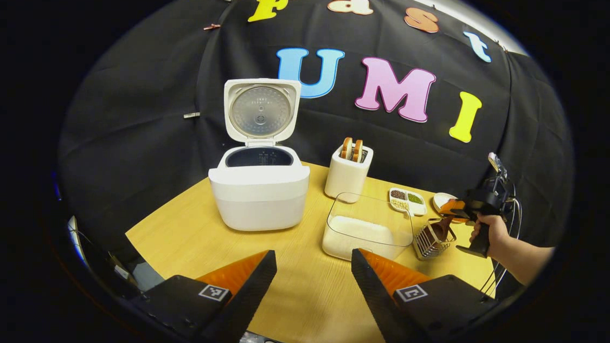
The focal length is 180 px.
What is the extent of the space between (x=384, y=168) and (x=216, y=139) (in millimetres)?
949

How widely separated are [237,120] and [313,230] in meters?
0.452

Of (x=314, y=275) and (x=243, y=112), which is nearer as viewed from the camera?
(x=314, y=275)

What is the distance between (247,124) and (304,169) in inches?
11.82

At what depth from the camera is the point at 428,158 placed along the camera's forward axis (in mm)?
693

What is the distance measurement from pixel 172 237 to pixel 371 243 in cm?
49.6

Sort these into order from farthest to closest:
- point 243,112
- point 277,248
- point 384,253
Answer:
point 243,112, point 277,248, point 384,253

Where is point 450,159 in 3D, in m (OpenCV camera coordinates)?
(0.717, -0.071, 0.634)

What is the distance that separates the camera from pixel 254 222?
1.248ft

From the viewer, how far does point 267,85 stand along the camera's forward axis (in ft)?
1.511

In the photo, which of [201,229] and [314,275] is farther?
[201,229]

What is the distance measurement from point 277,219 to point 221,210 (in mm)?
135

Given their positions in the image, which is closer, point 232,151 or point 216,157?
point 232,151

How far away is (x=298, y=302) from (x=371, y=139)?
76.1 centimetres

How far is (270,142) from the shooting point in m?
0.595

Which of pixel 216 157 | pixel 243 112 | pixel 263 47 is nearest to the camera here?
pixel 243 112

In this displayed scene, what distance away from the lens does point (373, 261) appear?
0.374 feet

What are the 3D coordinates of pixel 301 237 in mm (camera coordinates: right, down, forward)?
(-11, 196, 423)

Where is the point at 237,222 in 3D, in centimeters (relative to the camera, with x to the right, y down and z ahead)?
(-16.2, 13.6, 37.4)

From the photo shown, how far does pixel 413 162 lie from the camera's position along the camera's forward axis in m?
0.731

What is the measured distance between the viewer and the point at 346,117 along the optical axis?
743 mm

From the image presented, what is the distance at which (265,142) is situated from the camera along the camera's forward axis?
0.591 meters

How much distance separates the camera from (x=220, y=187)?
31.9 cm
